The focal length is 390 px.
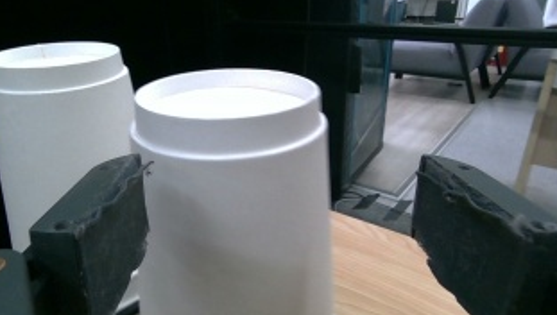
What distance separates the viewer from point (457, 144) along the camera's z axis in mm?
2373

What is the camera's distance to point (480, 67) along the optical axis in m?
3.54

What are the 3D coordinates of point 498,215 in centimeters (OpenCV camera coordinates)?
(4.0, 1.1, 7.4)

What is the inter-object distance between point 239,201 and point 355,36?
113.8 centimetres

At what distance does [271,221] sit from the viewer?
11.4 cm

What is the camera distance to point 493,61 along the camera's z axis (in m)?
3.67

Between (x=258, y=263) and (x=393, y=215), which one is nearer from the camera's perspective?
(x=258, y=263)

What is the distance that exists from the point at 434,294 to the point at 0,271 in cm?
39.3

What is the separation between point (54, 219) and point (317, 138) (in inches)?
3.03

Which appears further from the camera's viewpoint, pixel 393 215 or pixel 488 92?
pixel 488 92

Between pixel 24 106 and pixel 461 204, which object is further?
pixel 24 106

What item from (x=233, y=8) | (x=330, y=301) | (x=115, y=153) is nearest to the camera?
(x=330, y=301)

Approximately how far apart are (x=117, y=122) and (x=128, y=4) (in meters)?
1.14

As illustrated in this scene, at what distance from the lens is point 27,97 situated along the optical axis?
152 mm

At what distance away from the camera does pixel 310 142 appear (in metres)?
0.12

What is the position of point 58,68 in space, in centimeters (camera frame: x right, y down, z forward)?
(-9.2, -3.7, 15.5)

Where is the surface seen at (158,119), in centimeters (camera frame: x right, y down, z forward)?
(-3.2, -1.0, 10.2)

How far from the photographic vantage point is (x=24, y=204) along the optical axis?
0.17m

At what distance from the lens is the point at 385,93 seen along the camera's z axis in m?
2.13

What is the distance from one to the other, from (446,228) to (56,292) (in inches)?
3.11

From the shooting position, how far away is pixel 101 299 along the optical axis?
2.78 inches

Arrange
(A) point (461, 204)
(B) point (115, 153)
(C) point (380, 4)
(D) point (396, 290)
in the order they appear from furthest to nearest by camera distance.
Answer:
1. (C) point (380, 4)
2. (D) point (396, 290)
3. (B) point (115, 153)
4. (A) point (461, 204)
